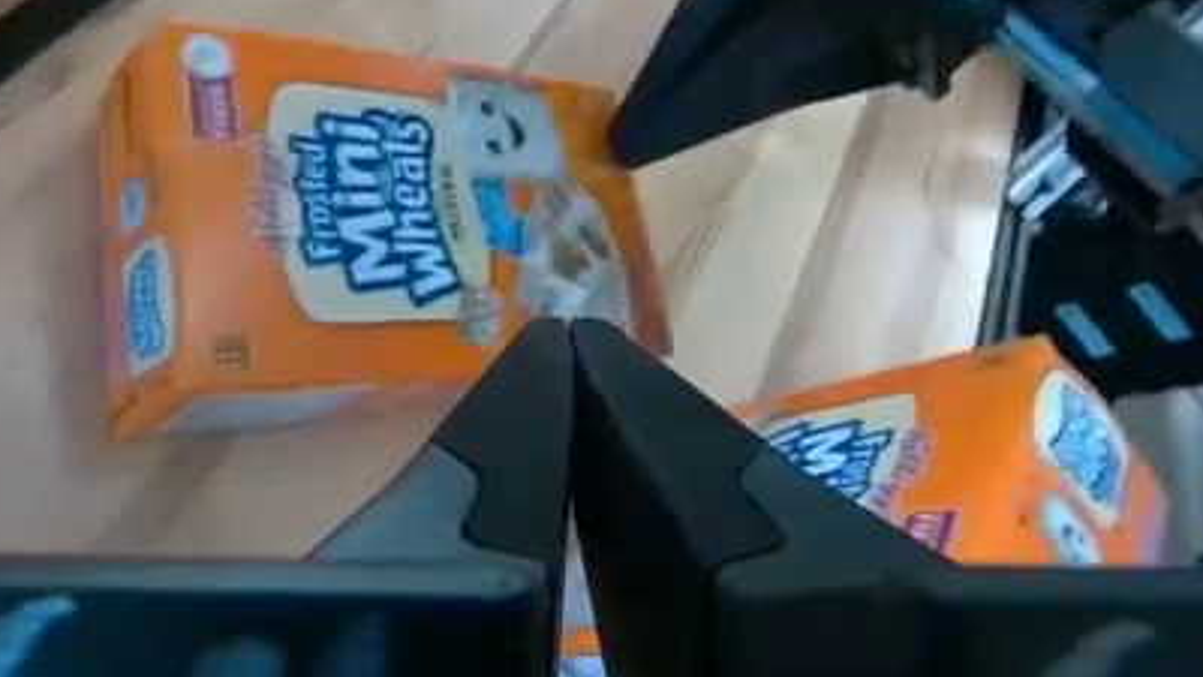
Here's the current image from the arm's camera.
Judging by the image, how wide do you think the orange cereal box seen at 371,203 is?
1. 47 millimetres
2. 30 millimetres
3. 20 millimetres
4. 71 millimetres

4.

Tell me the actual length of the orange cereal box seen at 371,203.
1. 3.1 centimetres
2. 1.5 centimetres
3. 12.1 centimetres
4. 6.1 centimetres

3.

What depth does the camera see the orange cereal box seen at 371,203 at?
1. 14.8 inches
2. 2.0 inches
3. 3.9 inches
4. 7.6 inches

4.

